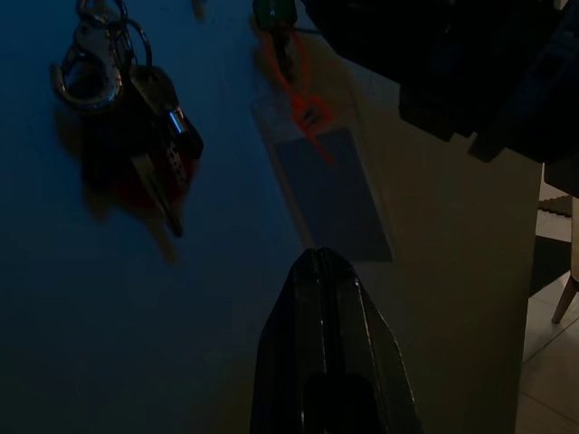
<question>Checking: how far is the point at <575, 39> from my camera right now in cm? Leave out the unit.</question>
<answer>11.9</answer>
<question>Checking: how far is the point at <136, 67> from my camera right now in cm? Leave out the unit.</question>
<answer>14.0</answer>
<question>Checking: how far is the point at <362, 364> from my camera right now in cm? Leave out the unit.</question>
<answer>6.9</answer>
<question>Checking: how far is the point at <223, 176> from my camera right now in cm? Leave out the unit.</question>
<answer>18.7</answer>
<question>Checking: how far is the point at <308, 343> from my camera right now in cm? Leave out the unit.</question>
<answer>7.4</answer>
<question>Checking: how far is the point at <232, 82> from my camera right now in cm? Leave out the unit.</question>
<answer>18.2</answer>
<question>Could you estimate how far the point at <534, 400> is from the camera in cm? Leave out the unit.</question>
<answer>93.2</answer>
